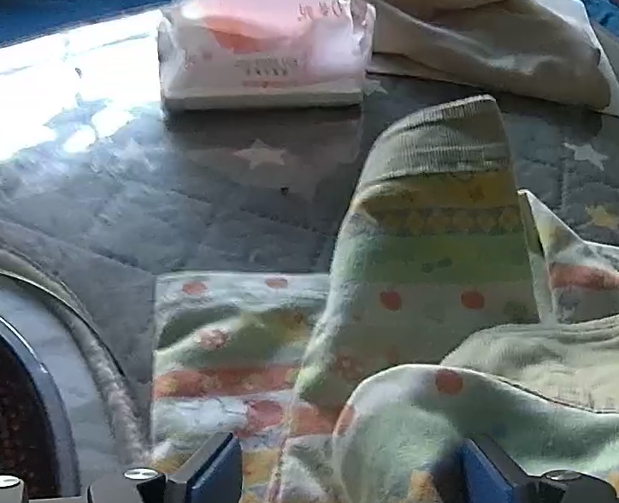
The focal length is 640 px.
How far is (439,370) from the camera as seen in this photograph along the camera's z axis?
0.168 metres

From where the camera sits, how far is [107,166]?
335 millimetres

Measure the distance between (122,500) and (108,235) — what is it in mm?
222

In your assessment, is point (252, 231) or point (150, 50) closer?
point (252, 231)

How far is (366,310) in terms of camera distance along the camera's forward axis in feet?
0.770

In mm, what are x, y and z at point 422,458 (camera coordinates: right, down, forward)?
(26, 49, 143)

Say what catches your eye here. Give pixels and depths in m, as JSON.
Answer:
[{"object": "cream garment", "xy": [469, 9], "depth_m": 0.432}, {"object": "small patterned garment", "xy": [435, 309], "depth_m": 0.241}]

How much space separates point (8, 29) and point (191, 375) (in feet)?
4.148

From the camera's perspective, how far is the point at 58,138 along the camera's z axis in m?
0.353

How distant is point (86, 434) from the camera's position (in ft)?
0.735

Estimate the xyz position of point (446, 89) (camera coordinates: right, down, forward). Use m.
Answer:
(0.088, -0.107, 0.400)

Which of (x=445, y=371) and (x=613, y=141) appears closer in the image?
(x=445, y=371)

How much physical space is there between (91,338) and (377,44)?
0.271 m

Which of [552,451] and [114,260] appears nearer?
[552,451]

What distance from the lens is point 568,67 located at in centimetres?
39.3

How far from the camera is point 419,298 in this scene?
242mm

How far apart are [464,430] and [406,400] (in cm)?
1.8

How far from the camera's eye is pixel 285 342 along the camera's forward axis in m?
0.247
